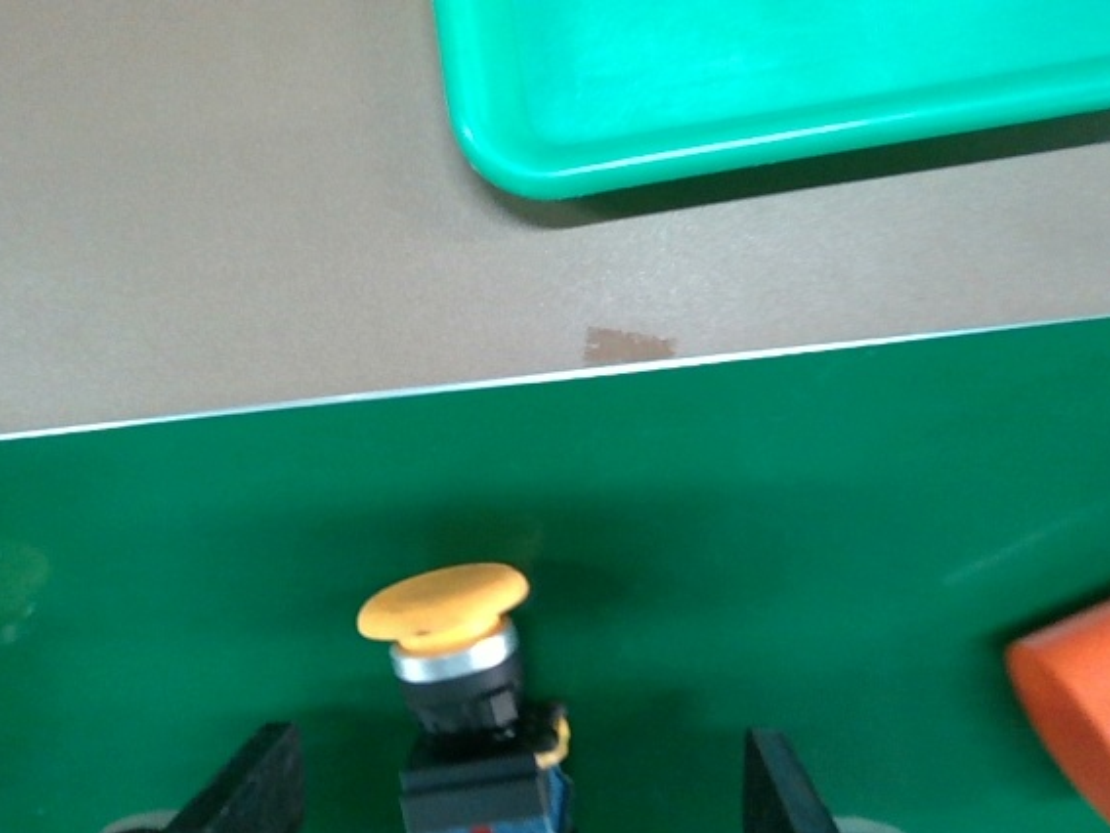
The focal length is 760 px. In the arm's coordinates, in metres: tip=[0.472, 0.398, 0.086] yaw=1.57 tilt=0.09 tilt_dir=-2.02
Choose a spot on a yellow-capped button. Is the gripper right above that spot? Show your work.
Yellow-capped button: pixel (471, 773)
Going straight down, the gripper lands at: (529, 747)
Offset right in the image ≈ -0.012 m
Offset up in the image ≈ -0.005 m
Image right, in the arm's axes = (cos(yaw), sin(yaw)) = (cos(1.57), sin(1.57)) = (0.001, 1.000)
Image up, in the arm's axes = (-sin(yaw), cos(yaw)) = (-1.000, 0.001)
Move = offset right · image right + offset up · image up = -0.012 · (0.001, 1.000) + (-0.005) · (-1.000, 0.001) = (0.005, -0.012) m
Target = tip + move = (0.472, 0.398) + (0.005, -0.012) = (0.477, 0.386) m
Distance to move = √(0.005² + (-0.012)²) = 0.013 m
Lined up (within 0.02 m)? 0.013 < 0.02, so yes
